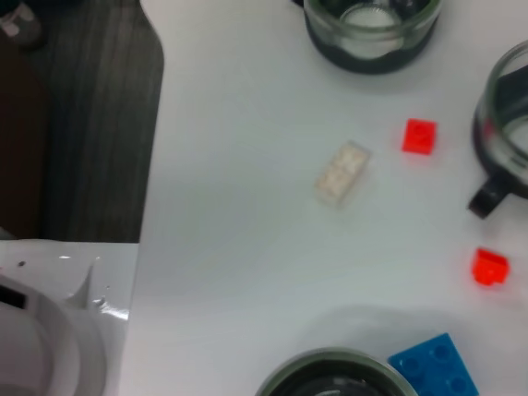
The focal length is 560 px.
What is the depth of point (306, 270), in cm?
30.0
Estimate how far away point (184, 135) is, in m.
0.334
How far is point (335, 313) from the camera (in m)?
0.291
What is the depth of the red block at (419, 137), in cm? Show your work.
Actual span: about 1.8 cm
Endpoints: (417, 152), (422, 120)
Span in the image = sqrt((422 - 417)^2 + (152 - 120)^2) = 32 px
Depth = focal length * actual span / span in the image = 560 * 1.8 / 32 = 31.5 cm
